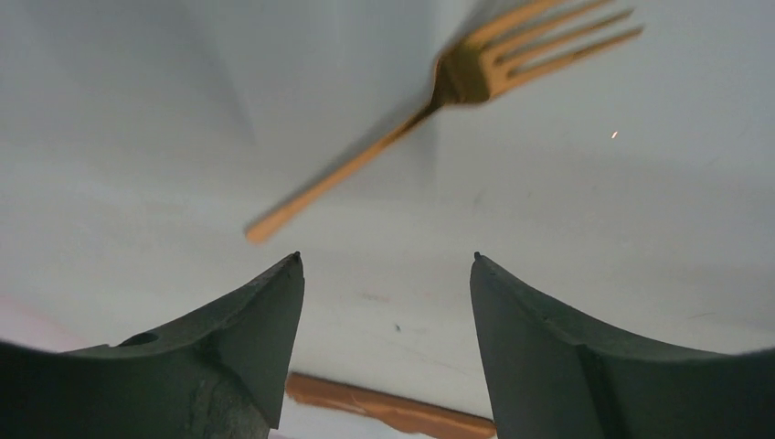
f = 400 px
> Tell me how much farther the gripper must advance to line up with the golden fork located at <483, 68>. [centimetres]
3.7
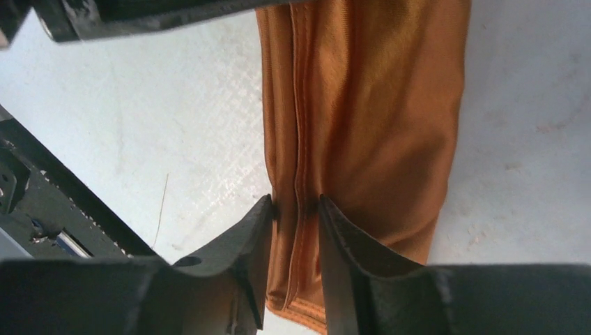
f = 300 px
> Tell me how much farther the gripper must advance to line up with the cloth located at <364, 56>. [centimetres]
2.7
